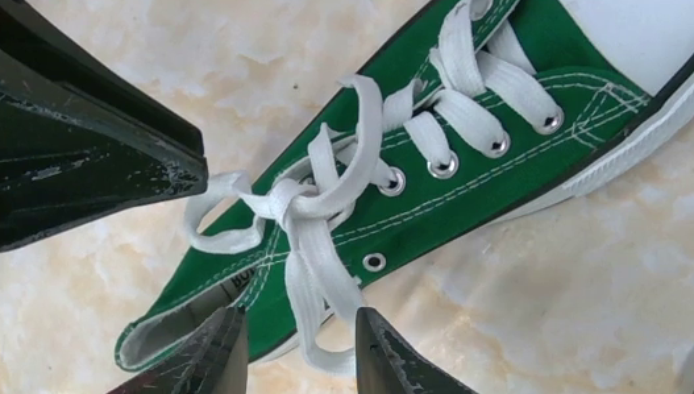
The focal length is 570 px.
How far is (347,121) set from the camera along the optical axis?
0.205m

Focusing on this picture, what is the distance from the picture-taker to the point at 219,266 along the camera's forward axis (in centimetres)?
22.9

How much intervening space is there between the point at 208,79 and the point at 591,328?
0.704 feet

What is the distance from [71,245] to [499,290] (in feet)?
0.836

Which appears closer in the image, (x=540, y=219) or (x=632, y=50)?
(x=632, y=50)

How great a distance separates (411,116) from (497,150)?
30mm

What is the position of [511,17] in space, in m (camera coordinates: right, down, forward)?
(0.054, -0.058, 0.194)

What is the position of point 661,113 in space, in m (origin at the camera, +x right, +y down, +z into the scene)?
(0.097, -0.025, 0.183)

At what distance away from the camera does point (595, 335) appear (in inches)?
8.44

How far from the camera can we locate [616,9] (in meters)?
0.178

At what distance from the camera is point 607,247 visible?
21.5 cm

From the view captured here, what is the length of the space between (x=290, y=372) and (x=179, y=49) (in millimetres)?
180

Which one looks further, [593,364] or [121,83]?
[593,364]

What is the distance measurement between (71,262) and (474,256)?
245mm

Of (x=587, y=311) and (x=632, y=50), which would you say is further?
(x=587, y=311)

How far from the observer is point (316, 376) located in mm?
263

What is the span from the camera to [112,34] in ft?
1.084

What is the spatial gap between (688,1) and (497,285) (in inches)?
4.51

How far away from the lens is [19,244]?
7.12 inches

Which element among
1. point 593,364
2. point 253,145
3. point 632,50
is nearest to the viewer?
point 632,50

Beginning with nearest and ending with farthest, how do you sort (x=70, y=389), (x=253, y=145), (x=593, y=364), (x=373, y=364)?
(x=373, y=364), (x=593, y=364), (x=253, y=145), (x=70, y=389)

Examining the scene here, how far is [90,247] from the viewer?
332mm

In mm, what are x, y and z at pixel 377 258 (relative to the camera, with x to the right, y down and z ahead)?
(11, 23, 207)
